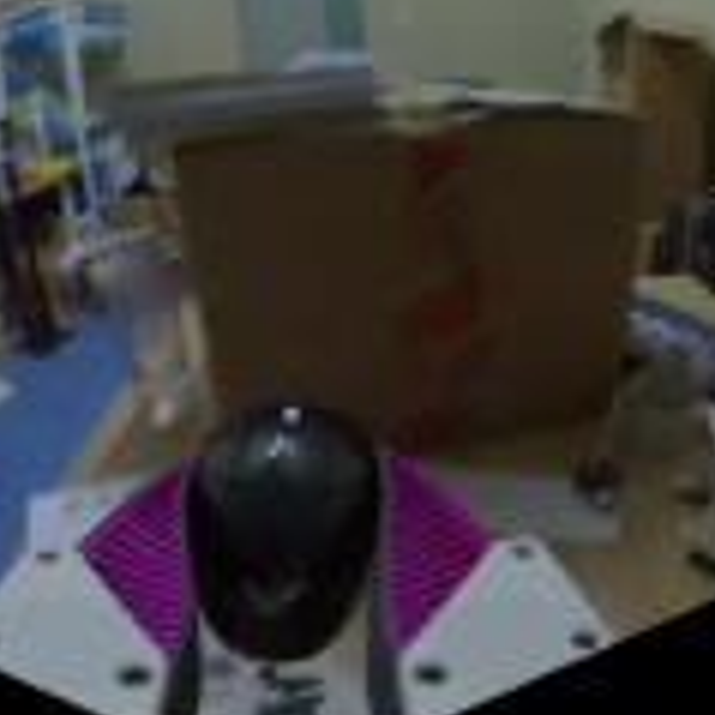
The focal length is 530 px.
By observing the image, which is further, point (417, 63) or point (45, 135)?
point (417, 63)

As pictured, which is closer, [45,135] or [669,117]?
[669,117]

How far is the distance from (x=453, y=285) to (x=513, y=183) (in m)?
0.10

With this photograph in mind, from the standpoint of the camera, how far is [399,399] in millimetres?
477

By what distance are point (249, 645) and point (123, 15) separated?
4186 millimetres

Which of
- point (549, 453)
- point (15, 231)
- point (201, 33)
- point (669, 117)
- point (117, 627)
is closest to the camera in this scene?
point (117, 627)

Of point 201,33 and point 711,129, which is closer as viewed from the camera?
point 711,129

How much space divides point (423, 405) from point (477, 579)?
1.262ft

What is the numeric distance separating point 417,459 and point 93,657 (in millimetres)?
457

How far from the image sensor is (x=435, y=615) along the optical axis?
0.299ft

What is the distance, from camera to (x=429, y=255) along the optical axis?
1.345 feet

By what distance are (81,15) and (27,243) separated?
174.6 cm

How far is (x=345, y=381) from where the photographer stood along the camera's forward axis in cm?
45.8

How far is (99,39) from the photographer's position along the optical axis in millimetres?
2746

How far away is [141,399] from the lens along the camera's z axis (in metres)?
0.57

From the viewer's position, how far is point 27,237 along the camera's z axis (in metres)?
2.18

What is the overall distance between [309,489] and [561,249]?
1.234 feet

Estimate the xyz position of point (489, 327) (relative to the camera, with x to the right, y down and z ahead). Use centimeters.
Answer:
(11.7, -2.3, 45.3)

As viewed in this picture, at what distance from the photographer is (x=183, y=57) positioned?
3.24m

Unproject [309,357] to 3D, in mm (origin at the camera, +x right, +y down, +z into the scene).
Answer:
(-40, 0, 441)

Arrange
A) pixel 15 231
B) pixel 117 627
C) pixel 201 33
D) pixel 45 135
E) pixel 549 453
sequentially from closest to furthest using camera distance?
1. pixel 117 627
2. pixel 549 453
3. pixel 15 231
4. pixel 45 135
5. pixel 201 33

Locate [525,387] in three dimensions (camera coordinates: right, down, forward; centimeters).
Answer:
(16.5, 3.4, 49.7)

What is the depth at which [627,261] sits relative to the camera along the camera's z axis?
45.0cm
